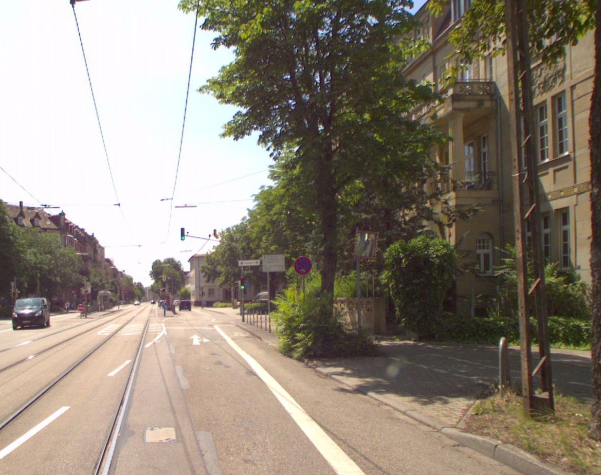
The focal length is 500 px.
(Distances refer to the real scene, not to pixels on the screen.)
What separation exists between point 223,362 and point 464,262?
11474mm

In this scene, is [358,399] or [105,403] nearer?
[105,403]

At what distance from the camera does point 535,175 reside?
6655 mm

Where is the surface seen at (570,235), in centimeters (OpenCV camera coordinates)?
(893, 12, 2036)

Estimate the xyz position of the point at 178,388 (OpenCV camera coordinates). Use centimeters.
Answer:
(-209, 256, 819)

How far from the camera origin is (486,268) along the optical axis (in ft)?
76.3

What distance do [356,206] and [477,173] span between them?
694 centimetres

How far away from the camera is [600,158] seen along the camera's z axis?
573cm

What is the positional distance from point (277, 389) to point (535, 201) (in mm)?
4591

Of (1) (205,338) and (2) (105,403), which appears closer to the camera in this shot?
(2) (105,403)

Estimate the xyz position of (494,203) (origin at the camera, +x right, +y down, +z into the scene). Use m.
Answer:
(7.49, -1.21, 23.44)

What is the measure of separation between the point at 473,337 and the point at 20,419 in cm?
1385

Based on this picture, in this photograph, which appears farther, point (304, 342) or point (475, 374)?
point (304, 342)

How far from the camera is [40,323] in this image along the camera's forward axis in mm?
28091

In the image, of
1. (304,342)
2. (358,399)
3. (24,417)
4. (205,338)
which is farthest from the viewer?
(205,338)

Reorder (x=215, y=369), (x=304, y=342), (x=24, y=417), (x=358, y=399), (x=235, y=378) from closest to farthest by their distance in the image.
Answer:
(x=24, y=417), (x=358, y=399), (x=235, y=378), (x=215, y=369), (x=304, y=342)

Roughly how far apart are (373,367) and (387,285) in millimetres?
10080

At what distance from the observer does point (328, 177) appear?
14634 millimetres

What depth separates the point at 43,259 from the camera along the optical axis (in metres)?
59.4

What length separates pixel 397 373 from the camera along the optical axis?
10.5 metres

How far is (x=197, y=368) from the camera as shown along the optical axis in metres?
10.8

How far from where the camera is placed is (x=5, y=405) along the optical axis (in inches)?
246

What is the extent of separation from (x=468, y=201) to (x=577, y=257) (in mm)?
4652
